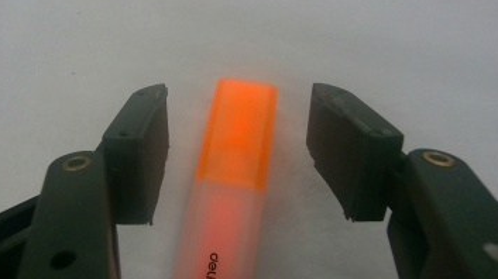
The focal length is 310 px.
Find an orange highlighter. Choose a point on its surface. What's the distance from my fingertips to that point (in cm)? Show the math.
Where the fingertips would meet: pixel (240, 133), depth ≈ 11.2 cm
Orange highlighter: pixel (216, 255), depth ≈ 9.2 cm
Ahead = object depth − fingertip depth = 9.2 − 11.2 = -2.0 cm
Right of the fingertips ≈ -0.9 cm
Down from the fingertips ≈ 3.6 cm
Straight-line distance = √(ahead² + right² + down²) = √((-2.0)² + (-0.9)² + 3.6²) = 4.2 cm
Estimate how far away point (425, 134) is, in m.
0.12
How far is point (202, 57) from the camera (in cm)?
14.2
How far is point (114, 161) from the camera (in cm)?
7.3
